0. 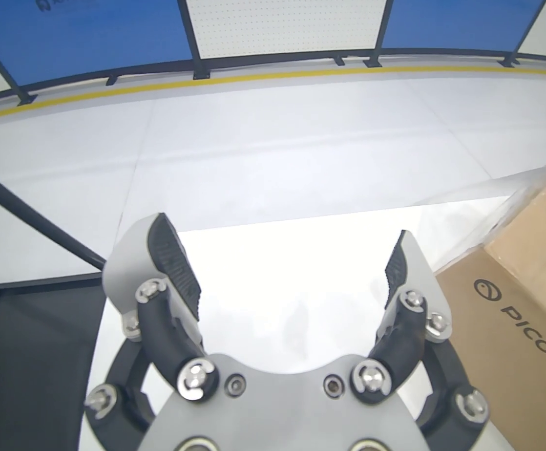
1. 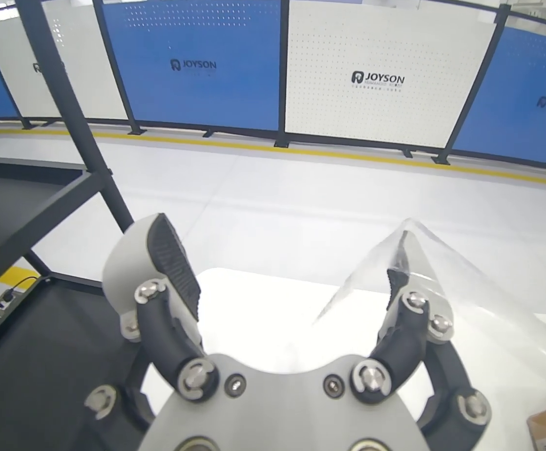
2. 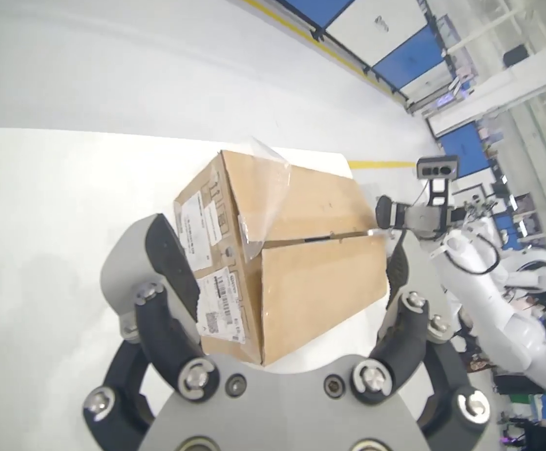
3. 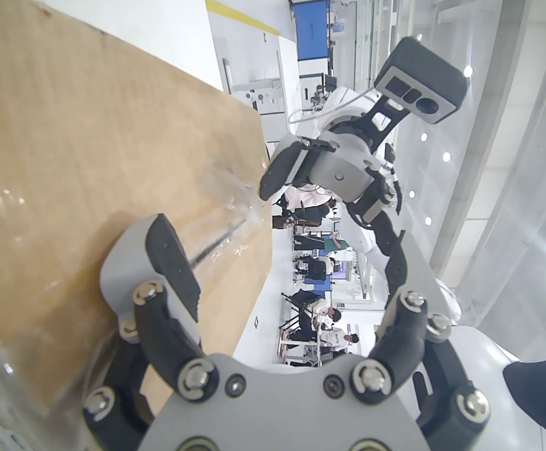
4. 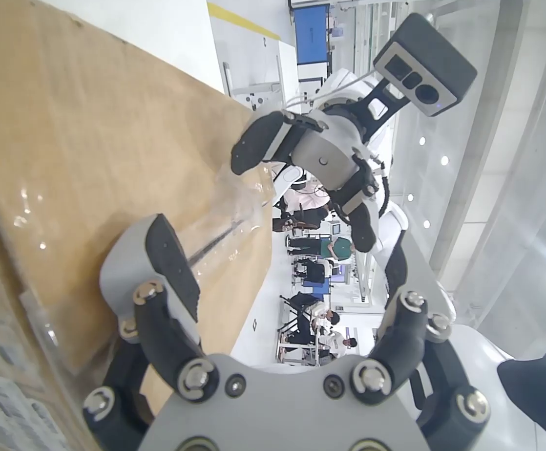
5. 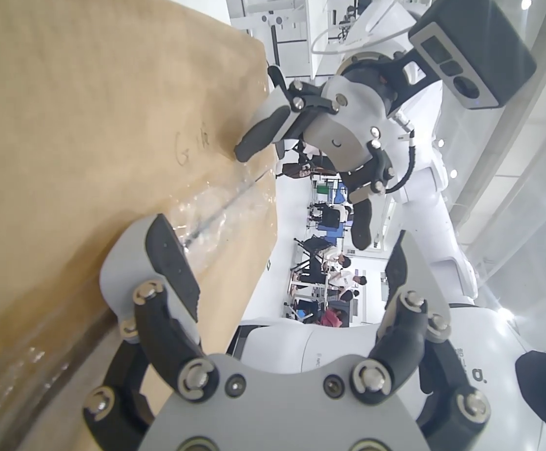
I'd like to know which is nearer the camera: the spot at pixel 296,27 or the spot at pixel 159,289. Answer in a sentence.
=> Looking at the spot at pixel 296,27 and the spot at pixel 159,289, the camera sits closer to the spot at pixel 159,289.
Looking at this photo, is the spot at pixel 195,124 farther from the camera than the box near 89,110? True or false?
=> True
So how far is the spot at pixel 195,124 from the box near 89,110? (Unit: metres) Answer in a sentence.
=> Between the spot at pixel 195,124 and the box near 89,110, the distance is 0.06 m.
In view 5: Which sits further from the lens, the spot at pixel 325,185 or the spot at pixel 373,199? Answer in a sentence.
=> Between the spot at pixel 325,185 and the spot at pixel 373,199, the one that lies farther from the camera is the spot at pixel 325,185.
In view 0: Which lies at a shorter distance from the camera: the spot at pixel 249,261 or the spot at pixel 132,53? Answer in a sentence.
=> Of the spot at pixel 132,53 and the spot at pixel 249,261, the one nearer the lens is the spot at pixel 249,261.
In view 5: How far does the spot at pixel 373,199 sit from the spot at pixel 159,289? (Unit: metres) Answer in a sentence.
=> The spot at pixel 159,289 and the spot at pixel 373,199 sit about 0.16 m from each other.
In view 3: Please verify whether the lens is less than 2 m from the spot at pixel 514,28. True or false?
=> False
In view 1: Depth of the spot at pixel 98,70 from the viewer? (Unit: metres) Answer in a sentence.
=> Along the camera's viewing axis, the spot at pixel 98,70 is 2.02 m out.
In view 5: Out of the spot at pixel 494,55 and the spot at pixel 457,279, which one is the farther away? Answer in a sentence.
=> Between the spot at pixel 457,279 and the spot at pixel 494,55, the one that lies farther from the camera is the spot at pixel 457,279.
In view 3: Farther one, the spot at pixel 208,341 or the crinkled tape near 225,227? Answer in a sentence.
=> In terms of distance to the camera, between the spot at pixel 208,341 and the crinkled tape near 225,227 the larger belongs to the crinkled tape near 225,227.
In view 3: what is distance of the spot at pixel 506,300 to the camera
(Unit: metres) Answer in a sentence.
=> Along the camera's viewing axis, the spot at pixel 506,300 is 5.38 m out.
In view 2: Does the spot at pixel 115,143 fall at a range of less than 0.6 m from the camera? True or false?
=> True
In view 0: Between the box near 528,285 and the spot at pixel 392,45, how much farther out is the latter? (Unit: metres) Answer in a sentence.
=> The depth of the spot at pixel 392,45 exceeds that of the box near 528,285 by 1.79 m.
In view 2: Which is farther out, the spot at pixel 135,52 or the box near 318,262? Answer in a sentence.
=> Of the spot at pixel 135,52 and the box near 318,262, the one sitting further away is the spot at pixel 135,52.
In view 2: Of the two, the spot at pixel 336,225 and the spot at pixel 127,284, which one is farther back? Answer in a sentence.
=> Comparing how far the spot at pixel 336,225 and the spot at pixel 127,284 are from the camera, the farther is the spot at pixel 336,225.
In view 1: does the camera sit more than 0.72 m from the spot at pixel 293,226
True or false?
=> True
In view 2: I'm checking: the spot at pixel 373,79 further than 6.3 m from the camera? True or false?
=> False
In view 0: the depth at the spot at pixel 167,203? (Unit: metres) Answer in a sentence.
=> The range from the camera to the spot at pixel 167,203 is 1.22 m.
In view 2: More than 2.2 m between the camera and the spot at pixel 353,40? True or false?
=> True
